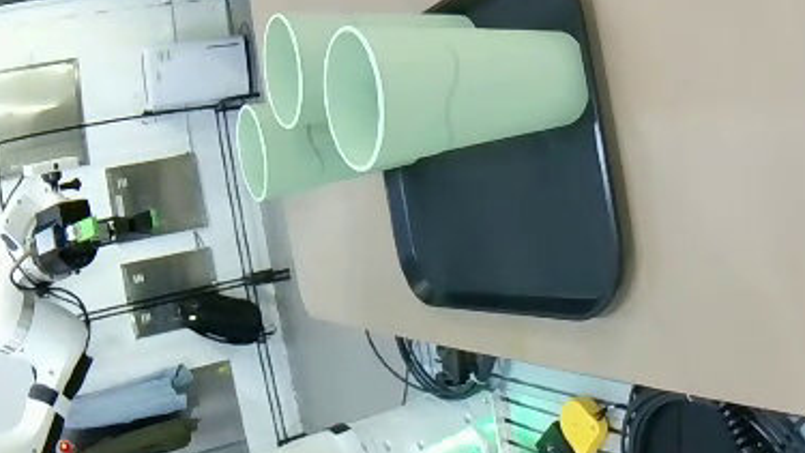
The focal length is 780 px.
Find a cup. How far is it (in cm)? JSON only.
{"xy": [413, 95], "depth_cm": 42.7}
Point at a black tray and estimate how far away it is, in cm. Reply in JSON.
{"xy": [505, 226], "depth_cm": 62.5}
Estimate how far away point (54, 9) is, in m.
3.646
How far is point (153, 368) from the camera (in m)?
4.042
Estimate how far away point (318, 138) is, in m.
0.648
